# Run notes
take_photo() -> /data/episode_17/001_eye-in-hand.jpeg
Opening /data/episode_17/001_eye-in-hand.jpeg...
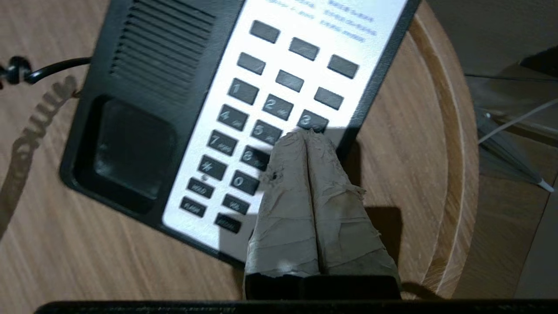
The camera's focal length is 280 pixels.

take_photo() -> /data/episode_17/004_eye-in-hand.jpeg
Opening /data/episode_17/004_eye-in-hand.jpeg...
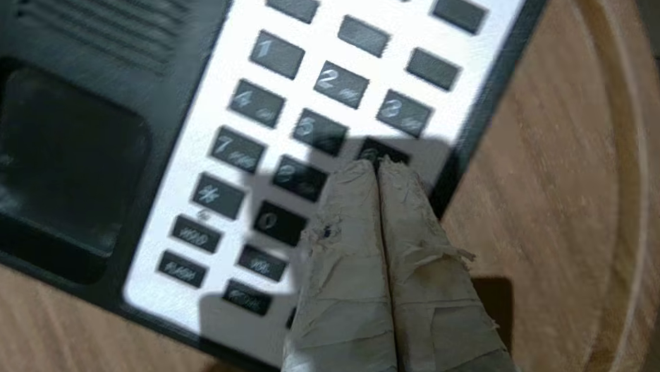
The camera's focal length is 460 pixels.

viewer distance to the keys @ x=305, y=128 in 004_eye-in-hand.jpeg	5 inches
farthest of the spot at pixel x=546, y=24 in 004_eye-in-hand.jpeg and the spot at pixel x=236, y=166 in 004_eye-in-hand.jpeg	the spot at pixel x=546, y=24 in 004_eye-in-hand.jpeg
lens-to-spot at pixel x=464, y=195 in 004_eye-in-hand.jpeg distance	7 inches
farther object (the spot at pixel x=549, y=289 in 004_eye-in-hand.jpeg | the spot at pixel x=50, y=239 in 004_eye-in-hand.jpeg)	the spot at pixel x=549, y=289 in 004_eye-in-hand.jpeg
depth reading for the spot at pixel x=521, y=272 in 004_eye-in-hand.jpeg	7 inches
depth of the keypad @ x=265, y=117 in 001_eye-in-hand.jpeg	6 inches
